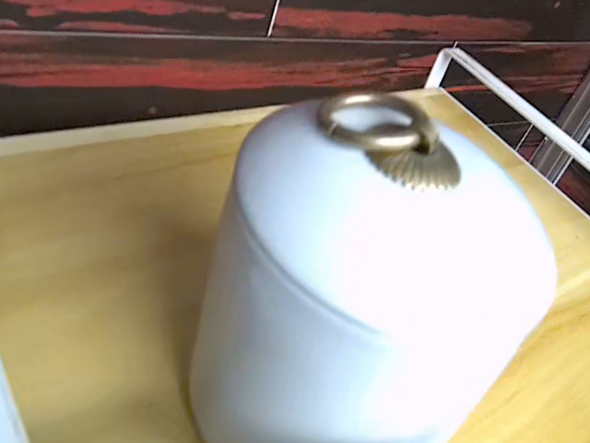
> I'd like the distance from the camera to the spot at <107, 230>. Answer in a sentence.
The spot at <107, 230> is at a depth of 210 millimeters.
> Is the spot at <381, 170> out past 71 millimeters from the camera? Answer yes or no.
yes
> depth from camera for the spot at <519, 212>
Answer in a sentence.
The distance between the camera and the spot at <519, 212> comes out to 125 millimeters.
